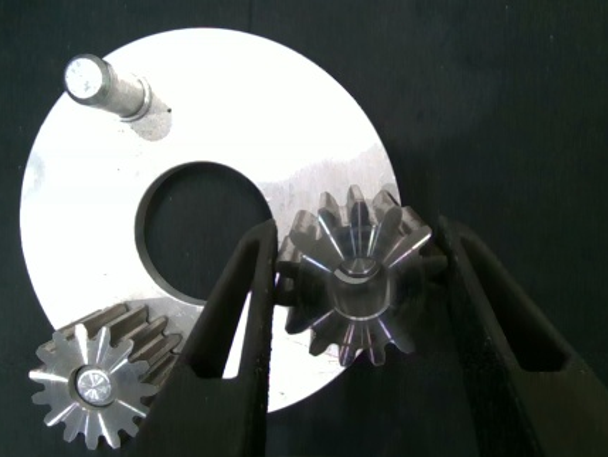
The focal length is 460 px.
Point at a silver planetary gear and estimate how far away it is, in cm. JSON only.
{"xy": [107, 356], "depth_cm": 14.2}
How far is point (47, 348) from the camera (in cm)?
14.3
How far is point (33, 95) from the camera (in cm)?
16.6
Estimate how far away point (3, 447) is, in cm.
18.8
